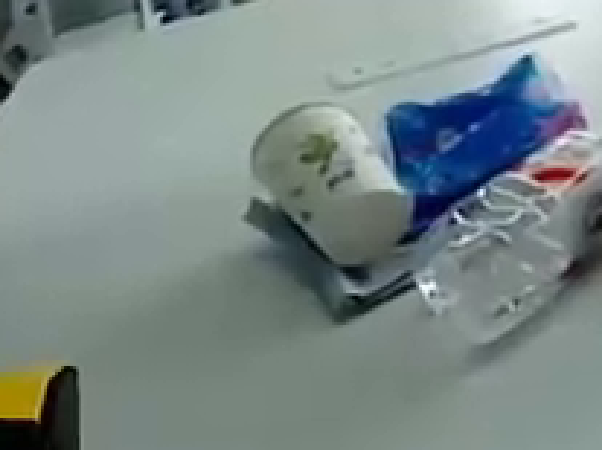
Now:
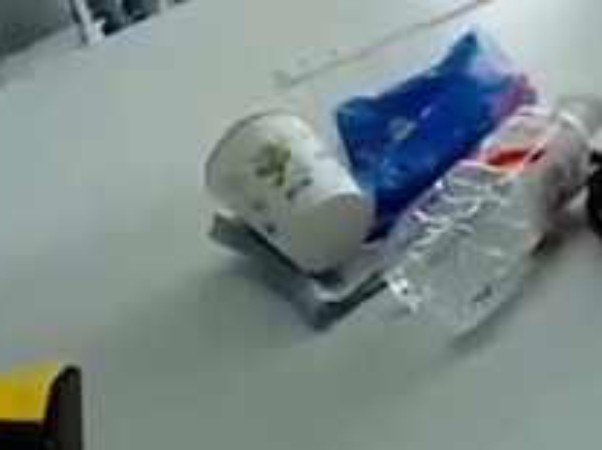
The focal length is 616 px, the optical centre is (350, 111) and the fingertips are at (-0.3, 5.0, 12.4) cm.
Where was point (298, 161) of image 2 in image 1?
[343, 152]
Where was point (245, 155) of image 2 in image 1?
[292, 141]
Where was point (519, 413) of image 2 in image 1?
[532, 428]
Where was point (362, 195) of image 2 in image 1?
[402, 194]
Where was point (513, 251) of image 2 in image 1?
[544, 269]
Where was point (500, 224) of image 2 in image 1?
[535, 241]
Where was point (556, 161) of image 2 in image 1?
[599, 186]
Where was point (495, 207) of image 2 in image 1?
[534, 221]
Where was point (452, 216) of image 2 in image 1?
[490, 222]
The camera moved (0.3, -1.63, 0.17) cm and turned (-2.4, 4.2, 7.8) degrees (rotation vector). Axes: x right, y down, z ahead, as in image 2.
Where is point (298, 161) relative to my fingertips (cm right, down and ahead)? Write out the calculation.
Match in image 1: (343, 152)
Lens distortion: small
Corrected for the turn = (343, 152) rotated by (2.4, -4.2, -7.8) degrees = (302, 130)
Parallax in y = 130 - 161 = -31 px
Pixels from centre = 130 - 111 = 19 px
Depth = (focal length * move down - pixels from centre * move ahead) / parallax = (616 * (-1.63) - 19 * 0.17) / (-31) = (-1004.08 - 3.23) / (-31) = -1007.31 / (-31) = 32.5 cm
Right of the camera = (x - centre x) * depth / focal length = (298 - 350) * 32.5 / 616 = -2.7 cm
Down from the camera = (y - centre y) * depth / focal length = (161 - 111) * 32.5 / 616 = 2.6 cm
Offset = (right, down, depth) - fingertips = (-2.7, 2.6, 32.5) - (-0.3, 5.0, 12.4) = (-2.4, -2.4, 20.1) cm
Is that point where the fingertips would close? no
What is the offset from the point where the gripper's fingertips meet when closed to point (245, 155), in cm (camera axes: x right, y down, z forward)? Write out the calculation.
Match in image 1: (292, 141)
Lens distortion: small
Corrected for the turn = (292, 141) rotated by (2.4, -4.2, -7.8) degrees = (249, 126)
Parallax in y = 126 - 155 = -29 px
Pixels from centre = 126 - 111 = 15 px
Depth = (focal length * move down - pixels from centre * move ahead) / parallax = (616 * (-1.63) - 15 * 0.17) / (-29) = (-1004.08 - 2.55) / (-29) = -1006.63 / (-29) = 34.7 cm
Right of the camera = (x - centre x) * depth / focal length = (245 - 350) * 34.7 / 616 = -5.9 cm
Down from the camera = (y - centre y) * depth / focal length = (155 - 111) * 34.7 / 616 = 2.5 cm
Offset = (right, down, depth) - fingertips = (-5.9, 2.5, 34.7) - (-0.3, 5.0, 12.4) = (-5.6, -2.5, 22.3) cm
Is that point where the fingertips would close? no
